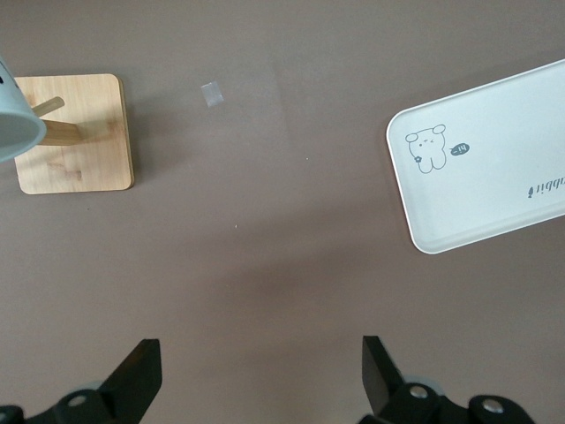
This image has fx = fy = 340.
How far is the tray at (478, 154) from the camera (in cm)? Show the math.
Real size ≈ 21.9 cm
Edges: (470, 90), (512, 229)
Apparent size = √((512 − 470)² + (229 − 90)²) = 145 px
Depth = focal length × real size ÷ apparent size = 340 × 21.9 ÷ 145 = 51.4 cm
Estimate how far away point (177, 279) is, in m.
0.524
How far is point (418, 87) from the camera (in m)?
0.480
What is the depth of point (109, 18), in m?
0.458
